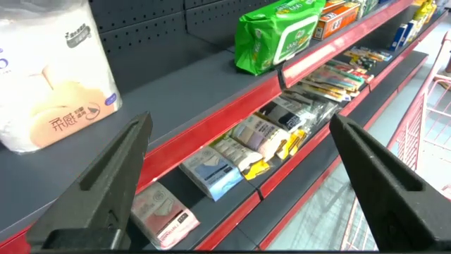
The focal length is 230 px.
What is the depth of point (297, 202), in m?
1.076
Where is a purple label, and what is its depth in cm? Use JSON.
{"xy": [108, 101], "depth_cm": 34.4}
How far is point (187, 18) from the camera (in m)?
0.598
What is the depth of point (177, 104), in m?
0.371
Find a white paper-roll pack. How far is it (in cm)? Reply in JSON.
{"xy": [60, 94], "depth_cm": 29.2}
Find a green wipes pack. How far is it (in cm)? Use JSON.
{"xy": [276, 28], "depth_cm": 36.1}
